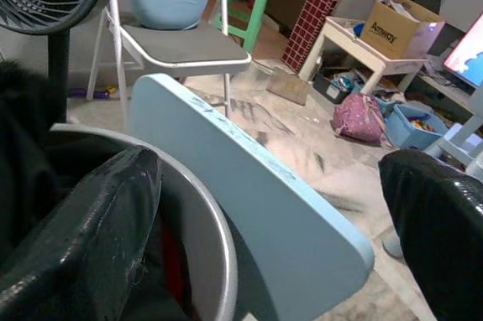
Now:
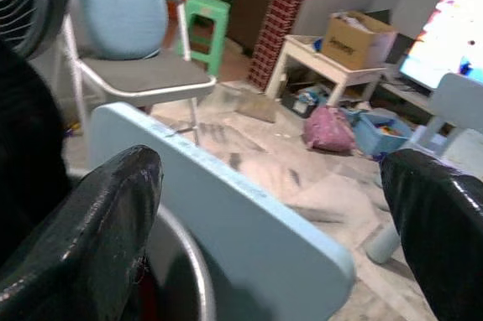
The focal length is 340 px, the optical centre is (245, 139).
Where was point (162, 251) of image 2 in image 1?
[192, 219]
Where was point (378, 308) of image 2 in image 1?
[388, 299]
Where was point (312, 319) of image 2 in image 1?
[327, 299]
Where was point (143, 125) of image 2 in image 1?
[183, 98]
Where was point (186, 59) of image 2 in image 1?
[224, 33]
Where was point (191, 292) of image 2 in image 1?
[216, 259]
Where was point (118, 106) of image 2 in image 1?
[160, 77]
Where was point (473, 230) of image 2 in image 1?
on the gripper
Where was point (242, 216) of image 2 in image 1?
[270, 195]
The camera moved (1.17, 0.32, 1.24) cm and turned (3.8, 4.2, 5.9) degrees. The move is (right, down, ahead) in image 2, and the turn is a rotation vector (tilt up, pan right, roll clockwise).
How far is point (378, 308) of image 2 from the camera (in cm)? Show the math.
Match in image 1: (388, 299)
Lens distortion: small
With the camera's turn undone = (388, 299) rotated by (-3.8, -4.2, -5.9) degrees = (380, 308)
Disparity in x = 380 - 378 = 2 px, too small to triangulate
Depth ≈ 106.2 cm
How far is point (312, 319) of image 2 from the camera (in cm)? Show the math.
Match in image 1: (327, 299)
Lens distortion: small
With the camera's turn undone = (327, 299) rotated by (-3.8, -4.2, -5.9) degrees = (321, 316)
Disparity in x = 321 - 312 = 9 px, too small to triangulate
Depth ≈ 34.6 cm
